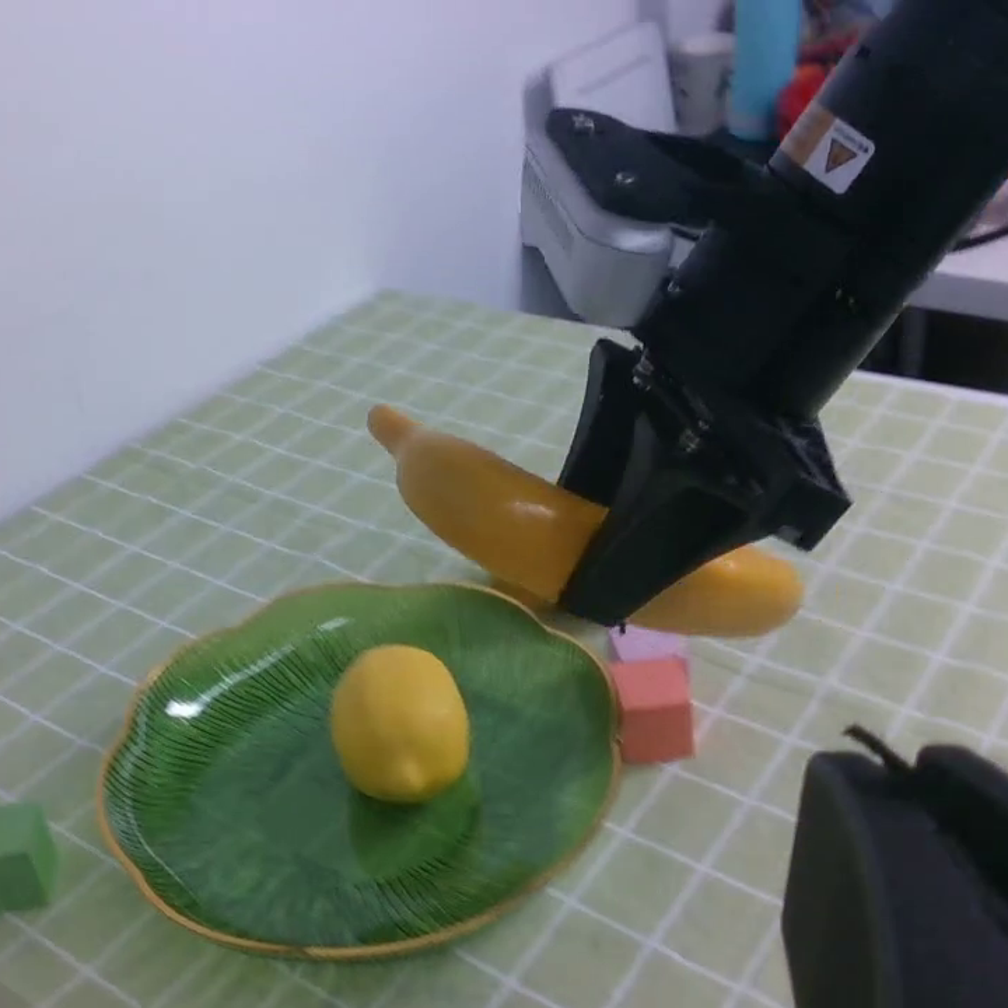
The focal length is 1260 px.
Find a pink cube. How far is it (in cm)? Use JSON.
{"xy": [651, 681], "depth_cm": 58.2}
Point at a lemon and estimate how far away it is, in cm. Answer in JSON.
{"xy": [396, 697], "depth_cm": 56.5}
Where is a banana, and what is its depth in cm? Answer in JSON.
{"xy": [508, 520], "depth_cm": 40.6}
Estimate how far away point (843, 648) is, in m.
0.64
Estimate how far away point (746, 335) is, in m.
0.38
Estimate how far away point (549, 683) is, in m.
0.61
